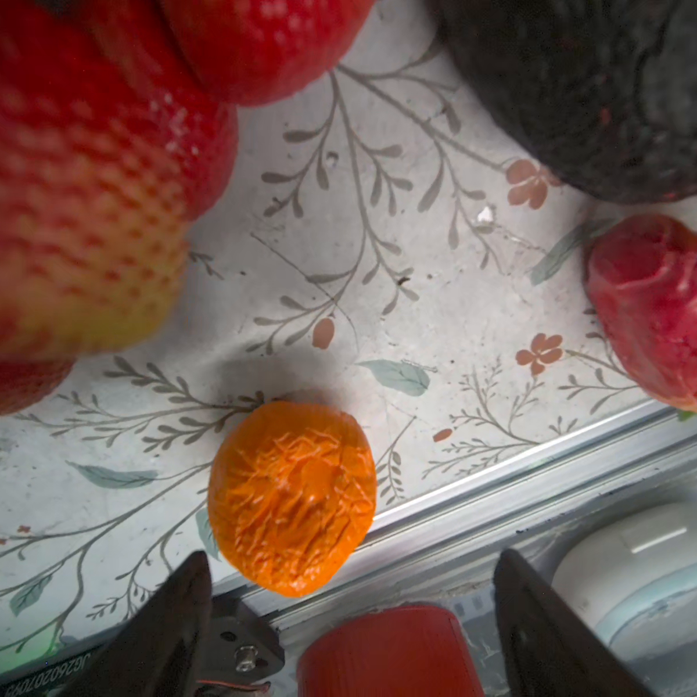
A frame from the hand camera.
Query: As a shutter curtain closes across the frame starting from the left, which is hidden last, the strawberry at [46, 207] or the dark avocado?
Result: the dark avocado
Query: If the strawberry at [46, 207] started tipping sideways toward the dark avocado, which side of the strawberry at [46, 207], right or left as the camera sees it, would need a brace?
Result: right
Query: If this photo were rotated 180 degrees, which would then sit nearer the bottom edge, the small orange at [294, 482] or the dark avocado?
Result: the dark avocado
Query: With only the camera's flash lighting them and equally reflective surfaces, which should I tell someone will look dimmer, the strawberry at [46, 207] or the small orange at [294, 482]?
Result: the small orange
